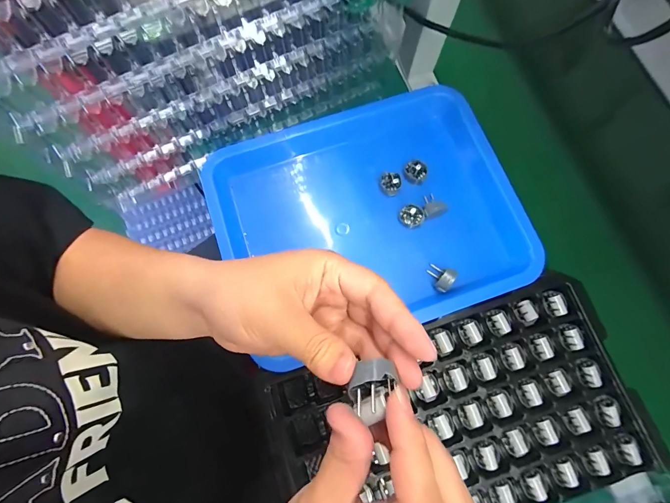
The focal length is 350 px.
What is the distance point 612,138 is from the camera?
1.121 m

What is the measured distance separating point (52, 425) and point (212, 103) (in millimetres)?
308

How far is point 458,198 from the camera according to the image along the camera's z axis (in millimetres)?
409

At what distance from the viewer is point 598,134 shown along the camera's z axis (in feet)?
3.740

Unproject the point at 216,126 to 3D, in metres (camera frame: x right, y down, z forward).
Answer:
(-0.132, -0.139, 0.388)

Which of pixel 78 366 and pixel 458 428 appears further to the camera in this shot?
pixel 458 428

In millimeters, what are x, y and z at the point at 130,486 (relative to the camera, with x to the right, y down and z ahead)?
(-157, 181, 264)

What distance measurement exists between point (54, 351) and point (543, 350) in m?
0.421

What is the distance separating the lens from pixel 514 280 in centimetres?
36.8

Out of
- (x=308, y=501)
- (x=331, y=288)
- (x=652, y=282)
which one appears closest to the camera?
(x=308, y=501)

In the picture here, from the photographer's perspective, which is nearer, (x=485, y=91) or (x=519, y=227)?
(x=519, y=227)

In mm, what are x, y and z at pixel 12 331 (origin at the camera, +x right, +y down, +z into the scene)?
(-199, 50, 214)

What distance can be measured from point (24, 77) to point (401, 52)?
412mm

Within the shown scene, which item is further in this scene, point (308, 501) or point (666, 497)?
point (666, 497)

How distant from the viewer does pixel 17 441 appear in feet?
0.607

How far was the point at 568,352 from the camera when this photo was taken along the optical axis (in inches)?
14.12

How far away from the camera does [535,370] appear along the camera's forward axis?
0.352 m

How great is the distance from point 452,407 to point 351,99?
0.368m

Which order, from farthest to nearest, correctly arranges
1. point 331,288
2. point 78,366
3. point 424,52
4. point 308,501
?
point 424,52 → point 78,366 → point 331,288 → point 308,501

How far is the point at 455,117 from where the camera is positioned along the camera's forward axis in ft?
1.363

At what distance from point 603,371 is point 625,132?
1.086 meters

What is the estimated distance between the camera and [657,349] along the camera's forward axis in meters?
1.234

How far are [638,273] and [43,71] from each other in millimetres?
1624
